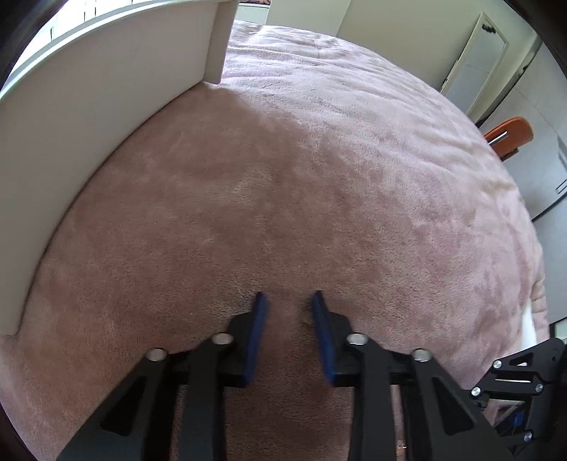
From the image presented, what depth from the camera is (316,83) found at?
218 mm

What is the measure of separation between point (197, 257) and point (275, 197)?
5.9 cm

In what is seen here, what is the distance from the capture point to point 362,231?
141 mm

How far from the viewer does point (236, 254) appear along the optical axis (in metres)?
0.112

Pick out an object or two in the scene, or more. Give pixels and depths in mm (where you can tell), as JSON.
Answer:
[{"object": "white board", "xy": [89, 106]}, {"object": "orange chair", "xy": [510, 133]}, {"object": "earring", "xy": [306, 318], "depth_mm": 112}]

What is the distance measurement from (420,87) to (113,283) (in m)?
0.716

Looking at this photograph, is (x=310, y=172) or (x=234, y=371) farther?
(x=310, y=172)

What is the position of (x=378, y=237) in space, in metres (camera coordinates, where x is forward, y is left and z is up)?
(0.143, -0.065, 0.005)

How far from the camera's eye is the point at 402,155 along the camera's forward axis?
0.195m

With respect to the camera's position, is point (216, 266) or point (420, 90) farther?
point (420, 90)

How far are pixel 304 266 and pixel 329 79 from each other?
276mm

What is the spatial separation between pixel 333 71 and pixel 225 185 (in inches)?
11.66

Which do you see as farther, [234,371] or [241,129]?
[241,129]

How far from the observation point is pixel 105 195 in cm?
9.8

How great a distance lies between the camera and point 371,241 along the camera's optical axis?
141mm

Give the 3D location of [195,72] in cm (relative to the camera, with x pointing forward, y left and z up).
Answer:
(14.2, 8.5, 16.1)

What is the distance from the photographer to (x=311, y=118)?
0.573 ft

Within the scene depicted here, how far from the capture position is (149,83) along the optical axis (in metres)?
0.099
